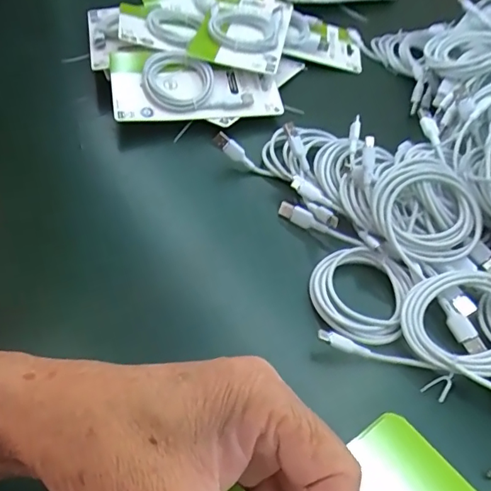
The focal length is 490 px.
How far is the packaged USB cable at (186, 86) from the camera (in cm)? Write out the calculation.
Endpoints: (110, 85), (277, 85)
Real size ≈ 17.5 cm
Apparent size = 277 - 110 = 167 px
Depth = focal length * real size / apparent size = 490 * 17.5 / 167 = 51.3 cm
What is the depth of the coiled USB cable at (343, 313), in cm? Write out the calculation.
Endpoints: (308, 286), (412, 286)
Real size ≈ 7.9 cm
Apparent size = 412 - 308 = 104 px
Depth = focal length * real size / apparent size = 490 * 7.9 / 104 = 37.2 cm
